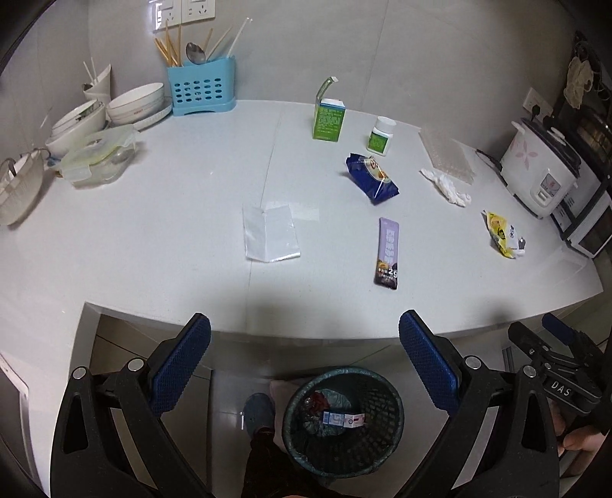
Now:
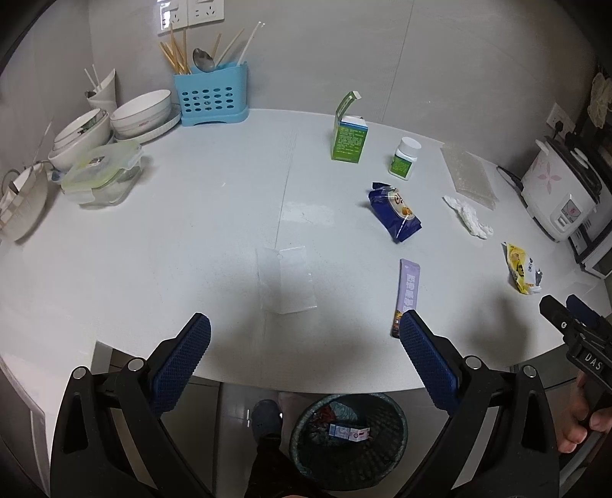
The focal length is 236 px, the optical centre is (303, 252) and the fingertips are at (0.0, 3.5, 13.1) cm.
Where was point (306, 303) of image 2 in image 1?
[289, 251]
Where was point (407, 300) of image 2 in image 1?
[387, 251]
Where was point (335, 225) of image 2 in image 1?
[316, 191]
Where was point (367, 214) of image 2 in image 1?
[346, 181]
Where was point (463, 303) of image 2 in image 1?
[445, 260]
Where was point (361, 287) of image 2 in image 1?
[342, 239]
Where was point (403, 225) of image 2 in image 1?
[380, 188]
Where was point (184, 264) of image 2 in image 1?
[175, 228]
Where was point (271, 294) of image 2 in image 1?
[256, 244]
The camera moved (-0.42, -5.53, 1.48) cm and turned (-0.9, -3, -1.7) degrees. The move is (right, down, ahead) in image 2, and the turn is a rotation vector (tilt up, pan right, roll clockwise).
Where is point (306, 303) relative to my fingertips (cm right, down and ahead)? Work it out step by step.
Match in image 1: (289, 251)
Lens distortion: small
With the camera's turn undone = (289, 251) rotated by (0.9, 3, 1.7) degrees = (301, 247)
Parallax in y = 247 - 303 = -56 px
Pixels from centre = 247 - 252 = -5 px
Depth = (focal length * move down - pixels from centre * move ahead) / parallax = (236 * (-5.53) - (-5) * 1.48) / (-56) = (-1305.08 - (-7.4)) / (-56) = -1297.68 / (-56) = 23.2 cm
Right of the camera = (x - centre x) * depth / focal length = (306 - 303) * 23.2 / 236 = 0.3 cm
Down from the camera = (y - centre y) * depth / focal length = (303 - 252) * 23.2 / 236 = 5.0 cm
From the fingertips = (right, down, depth) - fingertips = (0.3, 5.0, 23.2) - (0.0, 3.5, 13.1) = (0.3, 1.5, 10.1) cm
Between the fingers? no
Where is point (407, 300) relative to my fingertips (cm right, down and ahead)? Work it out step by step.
Match in image 1: (387, 251)
Lens distortion: too large to triangulate
Depth by eye ≈ 24.2 cm
Right of the camera ≈ 11.6 cm
Down from the camera ≈ 5.5 cm
From the fingertips = (right, down, depth) - fingertips = (11.6, 5.5, 24.2) - (0.0, 3.5, 13.1) = (11.6, 2.0, 11.1) cm
Between the fingers? no
